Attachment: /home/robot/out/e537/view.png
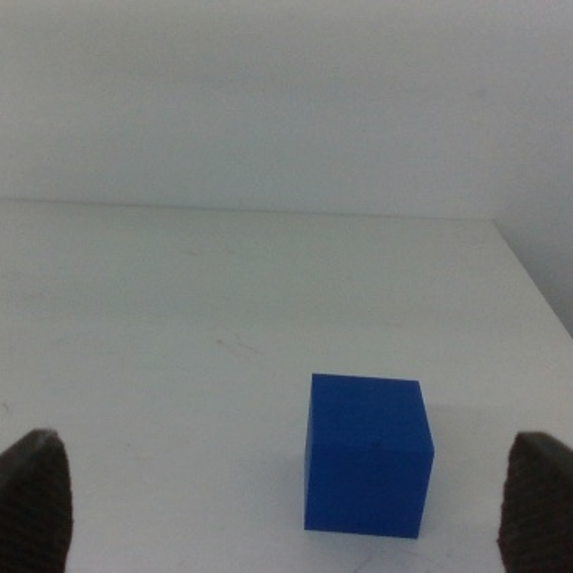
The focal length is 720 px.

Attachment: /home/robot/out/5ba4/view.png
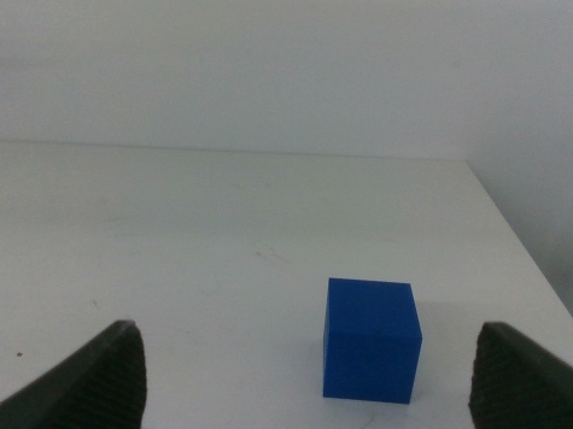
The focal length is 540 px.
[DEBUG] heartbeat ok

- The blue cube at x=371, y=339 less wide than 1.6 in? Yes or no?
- No
